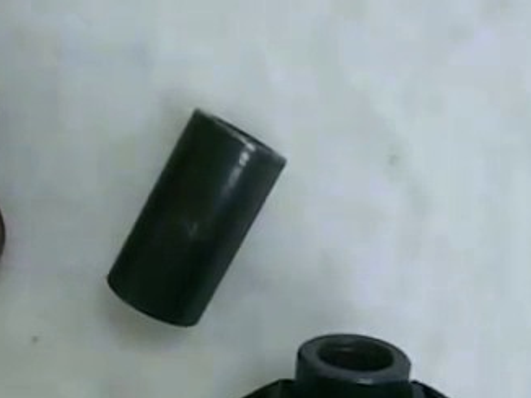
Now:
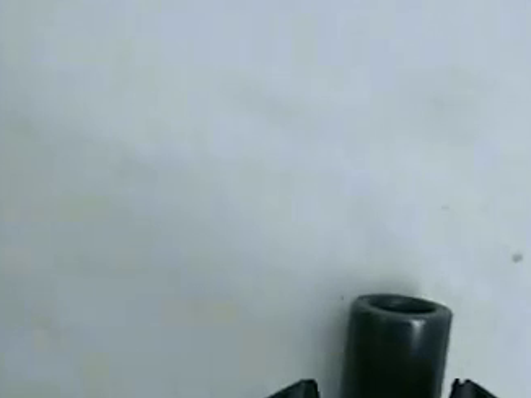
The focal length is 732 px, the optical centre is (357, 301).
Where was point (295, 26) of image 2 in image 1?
out of view
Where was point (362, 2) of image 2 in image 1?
out of view
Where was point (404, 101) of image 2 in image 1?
out of view
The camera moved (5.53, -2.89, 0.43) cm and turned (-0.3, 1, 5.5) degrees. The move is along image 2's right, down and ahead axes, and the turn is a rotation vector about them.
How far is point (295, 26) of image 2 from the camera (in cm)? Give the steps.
Match in image 1: out of view, so can't triangulate
Estimated depth ~ 12.4 cm
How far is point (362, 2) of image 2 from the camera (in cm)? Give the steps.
Match in image 1: out of view, so can't triangulate
Estimated depth ~ 12.4 cm
